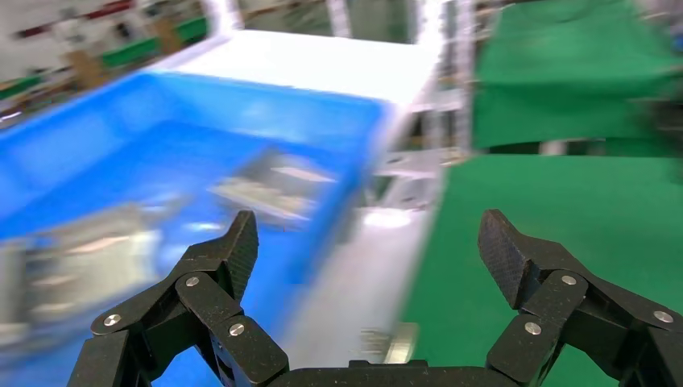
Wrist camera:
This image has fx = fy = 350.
Q: Estimate how far pixel (416, 98) lies from pixel (657, 261) in the physical scene. Answer in inches.
A: Taking depth into account, pixel (657, 261) and pixel (416, 98) are 18.0 inches apart.
Q: Estimate how far pixel (416, 277) lies from pixel (452, 342) in the physical scene. Answer in inches.
A: Taking depth into account, pixel (452, 342) and pixel (416, 277) are 5.0 inches apart.
Q: Estimate how far pixel (379, 317) lies from pixel (491, 97) in the physical scene. Answer in inches.
A: Taking depth into account, pixel (491, 97) and pixel (379, 317) are 61.0 inches apart.
Q: Distance to pixel (416, 277) exceeds distance to pixel (377, 123) by how much? Answer in inches.
A: Taking pixel (377, 123) as the reference, pixel (416, 277) is farther away by 7.3 inches.
Q: which of pixel (491, 97) and pixel (416, 98) does the camera see from farther away
A: Depth comparison of pixel (491, 97) and pixel (416, 98): the farther is pixel (491, 97).
Q: Find the depth of pixel (452, 342). Answer in inches.
A: By my estimate, pixel (452, 342) is 19.5 inches from the camera.
Q: depth of pixel (379, 317)
Answer in inches.
A: From the lens, pixel (379, 317) is about 26.2 inches away.
Q: At what distance from the camera does pixel (657, 261) appear? Answer in inches.
A: Pixel (657, 261) lies at roughly 21.3 inches from the camera.
